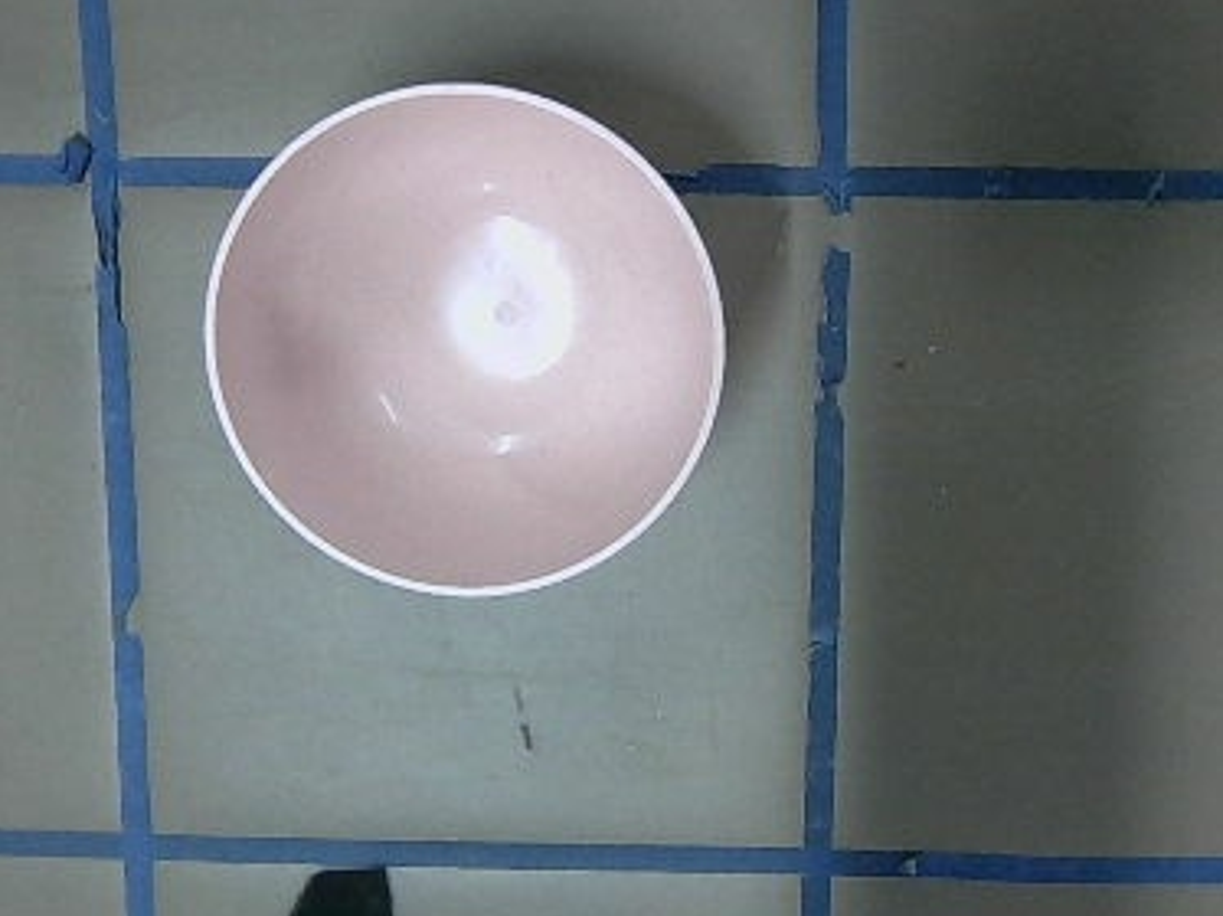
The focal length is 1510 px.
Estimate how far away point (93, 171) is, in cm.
49.3
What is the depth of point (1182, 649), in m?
0.513
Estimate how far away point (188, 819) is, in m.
0.532
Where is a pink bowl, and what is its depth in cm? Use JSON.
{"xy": [469, 335], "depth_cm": 49.5}
